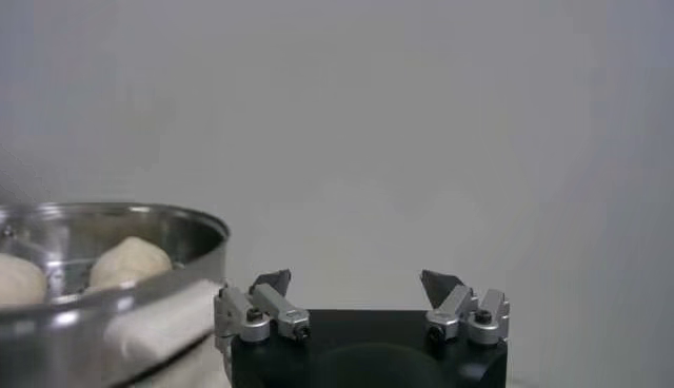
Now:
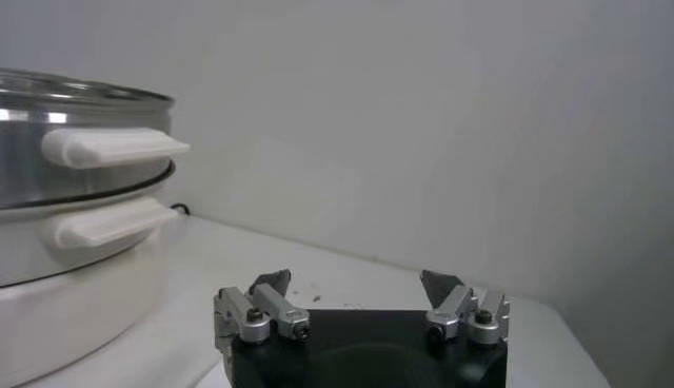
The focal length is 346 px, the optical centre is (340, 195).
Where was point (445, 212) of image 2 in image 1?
[525, 314]
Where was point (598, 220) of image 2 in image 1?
out of view
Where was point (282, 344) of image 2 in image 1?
on the gripper
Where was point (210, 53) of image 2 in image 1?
[262, 153]
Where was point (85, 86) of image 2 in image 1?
[149, 211]
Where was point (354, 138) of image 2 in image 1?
[413, 234]
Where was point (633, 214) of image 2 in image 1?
out of view
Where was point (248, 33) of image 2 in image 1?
[298, 133]
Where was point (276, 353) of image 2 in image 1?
on the gripper
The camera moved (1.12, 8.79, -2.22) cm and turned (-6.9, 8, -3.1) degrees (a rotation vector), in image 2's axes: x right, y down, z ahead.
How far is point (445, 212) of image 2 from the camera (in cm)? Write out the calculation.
In image 1: (525, 314)
Lens distortion: small
Corrected for the turn = (525, 314) rotated by (6.9, -8, 3.1) degrees = (457, 271)
Parallax in y = 271 − 212 = 59 px
Pixels from centre = 271 − 195 = 76 px
Depth = (focal length × move down − pixels from centre × move ahead) ÷ parallax = (346 × 8.79 − 76 × (-2.22)) ÷ 59 = (3041.34 − (-168.72)) ÷ 59 = 3210.06 ÷ 59 = 54.4 cm
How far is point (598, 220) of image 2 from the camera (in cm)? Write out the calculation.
In image 1: out of view, so can't triangulate
Estimated depth ≈ 48.9 cm
